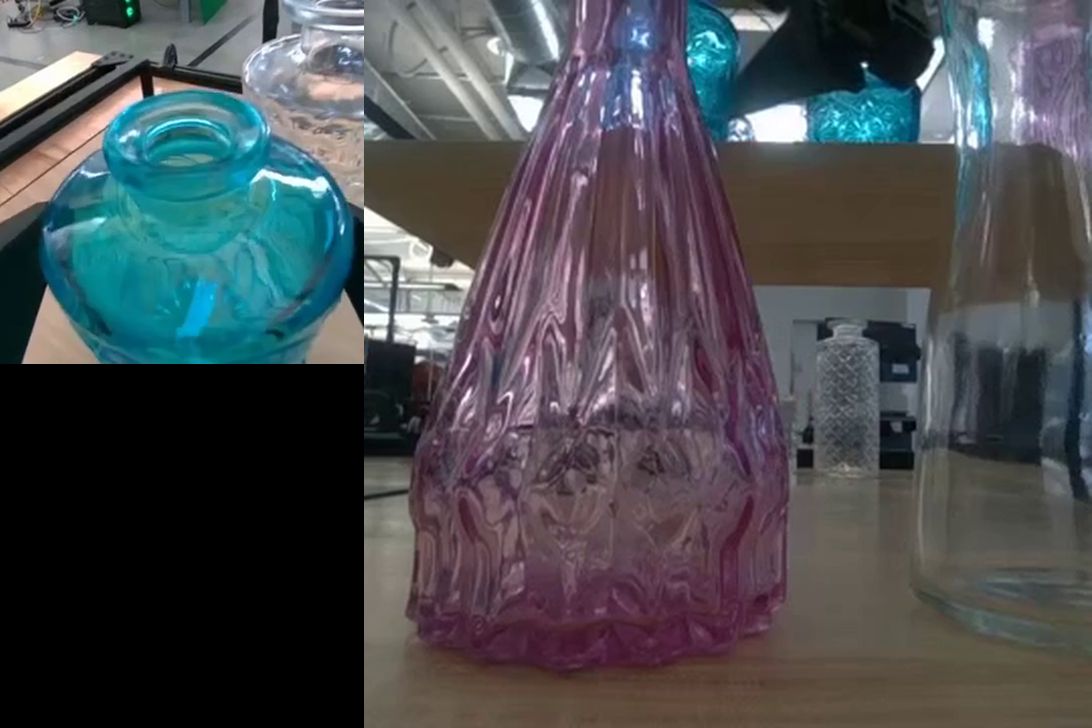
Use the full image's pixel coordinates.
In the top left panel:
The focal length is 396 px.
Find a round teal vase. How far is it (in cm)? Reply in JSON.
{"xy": [195, 229], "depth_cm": 7.6}
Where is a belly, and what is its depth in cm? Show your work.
Position in the image: (61, 258)
Opposite edges: (42, 232), (353, 232)
Size in pixels = 353 - 42 = 311 px
Actual size ~ 6.7 cm
Distance = focal length * actual size / size in pixels = 396 * 6.7 / 311 = 8.5 cm
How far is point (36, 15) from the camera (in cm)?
383.3
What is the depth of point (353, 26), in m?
0.121
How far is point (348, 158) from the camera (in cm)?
13.4
